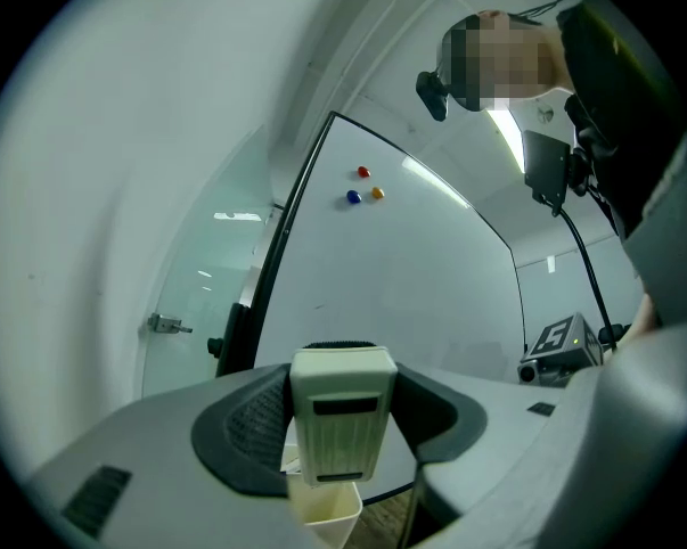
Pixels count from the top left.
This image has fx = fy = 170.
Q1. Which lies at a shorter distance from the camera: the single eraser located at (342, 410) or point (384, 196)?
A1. The single eraser located at (342, 410).

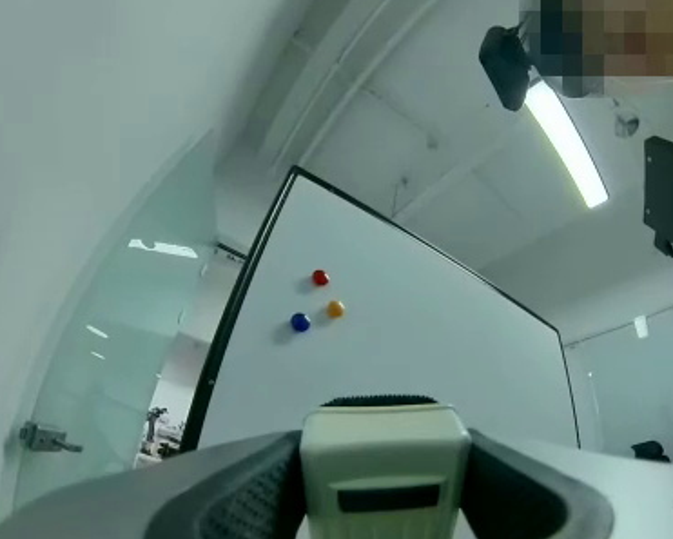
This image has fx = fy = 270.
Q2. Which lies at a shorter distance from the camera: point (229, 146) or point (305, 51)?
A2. Point (305, 51).

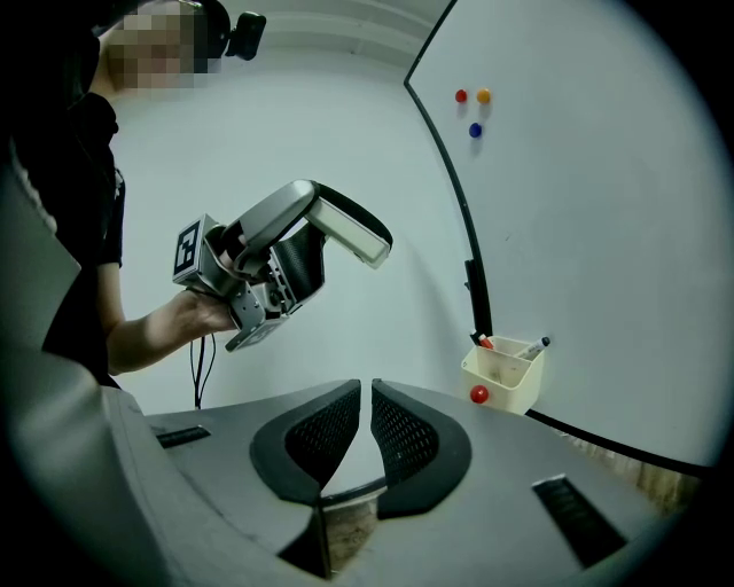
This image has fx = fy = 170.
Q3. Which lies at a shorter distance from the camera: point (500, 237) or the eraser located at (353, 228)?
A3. The eraser located at (353, 228).

